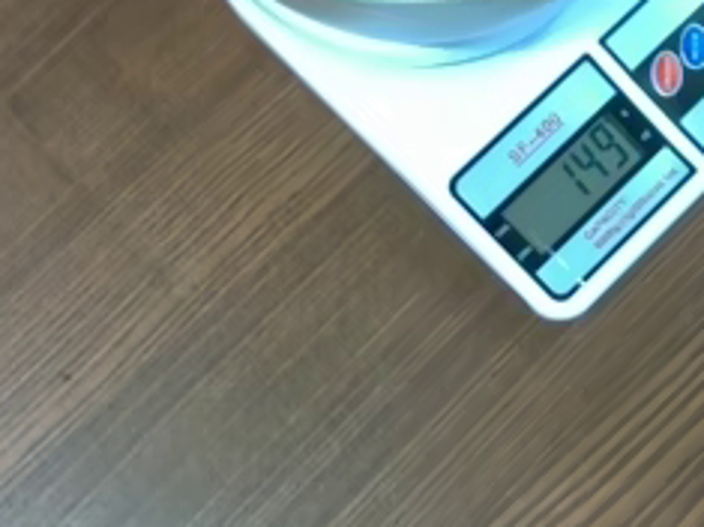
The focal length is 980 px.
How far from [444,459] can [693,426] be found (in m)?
0.087

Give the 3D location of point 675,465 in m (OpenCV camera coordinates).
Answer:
(0.111, 0.070, 0.318)

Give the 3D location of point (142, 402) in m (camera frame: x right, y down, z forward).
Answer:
(-0.068, 0.048, 0.349)

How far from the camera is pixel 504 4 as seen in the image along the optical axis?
0.879 ft

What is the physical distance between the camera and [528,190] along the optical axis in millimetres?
324

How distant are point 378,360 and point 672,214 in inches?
4.43

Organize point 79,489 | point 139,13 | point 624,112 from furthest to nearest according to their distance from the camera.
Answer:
point 139,13 → point 79,489 → point 624,112

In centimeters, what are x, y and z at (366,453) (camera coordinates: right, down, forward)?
(0.6, 6.5, 33.5)

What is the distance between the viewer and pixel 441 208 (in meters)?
0.326

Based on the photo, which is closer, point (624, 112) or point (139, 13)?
point (624, 112)

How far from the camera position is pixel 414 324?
34.1cm

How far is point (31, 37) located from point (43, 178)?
51 millimetres

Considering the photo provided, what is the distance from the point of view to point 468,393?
334mm

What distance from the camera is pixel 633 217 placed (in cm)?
32.0

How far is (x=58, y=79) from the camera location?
0.377 metres

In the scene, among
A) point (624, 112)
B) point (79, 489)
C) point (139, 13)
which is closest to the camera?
point (624, 112)

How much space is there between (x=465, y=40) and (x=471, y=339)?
100 millimetres

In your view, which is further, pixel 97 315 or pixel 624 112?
pixel 97 315

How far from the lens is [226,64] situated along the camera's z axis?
1.212 ft

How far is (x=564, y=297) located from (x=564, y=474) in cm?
6.1

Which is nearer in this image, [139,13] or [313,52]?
[313,52]

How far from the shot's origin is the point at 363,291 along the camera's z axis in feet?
1.135

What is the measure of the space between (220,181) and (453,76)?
0.090 metres
